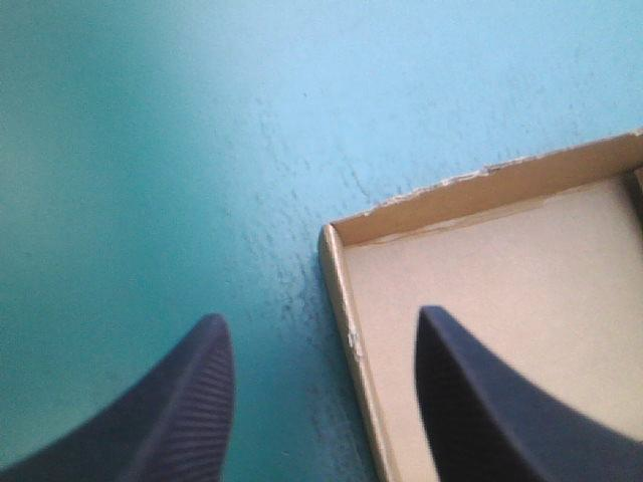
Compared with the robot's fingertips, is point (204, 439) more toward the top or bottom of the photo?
Point (204, 439) is closer to the bottom edge than the robot's fingertips.
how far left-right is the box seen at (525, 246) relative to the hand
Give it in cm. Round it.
Lining my fingers up with the box seen at (525, 246) takes a sideways move of 14cm right.
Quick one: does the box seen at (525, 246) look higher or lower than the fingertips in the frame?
The box seen at (525, 246) is higher in the frame.
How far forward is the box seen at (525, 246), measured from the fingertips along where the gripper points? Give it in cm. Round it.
The forward distance from the fingertips along the tool axis to the box seen at (525, 246) is 20cm.
